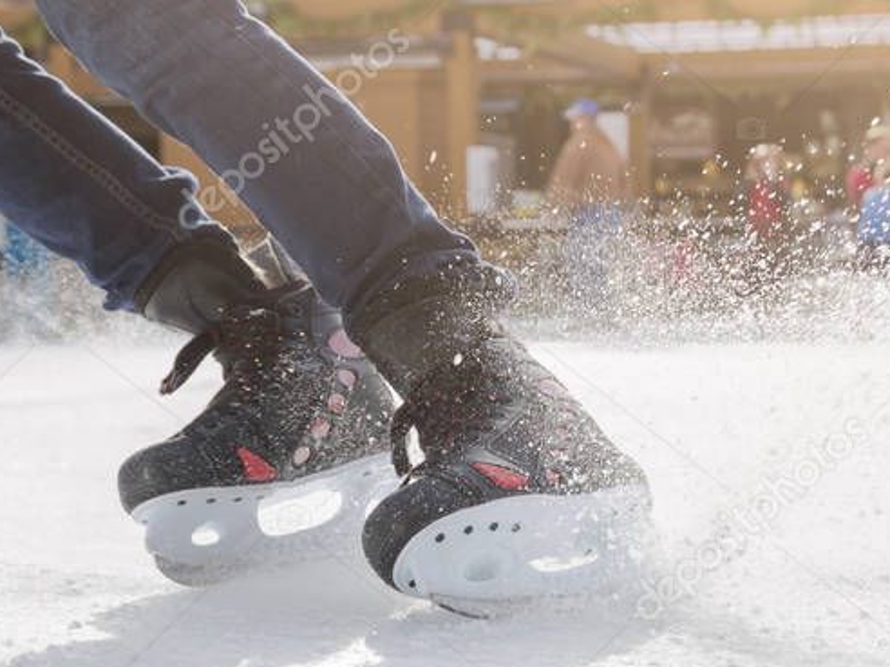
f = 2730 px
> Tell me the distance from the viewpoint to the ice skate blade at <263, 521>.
8.1 feet
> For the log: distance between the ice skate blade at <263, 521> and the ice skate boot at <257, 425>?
0.3 feet
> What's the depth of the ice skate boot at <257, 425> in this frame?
8.0 feet
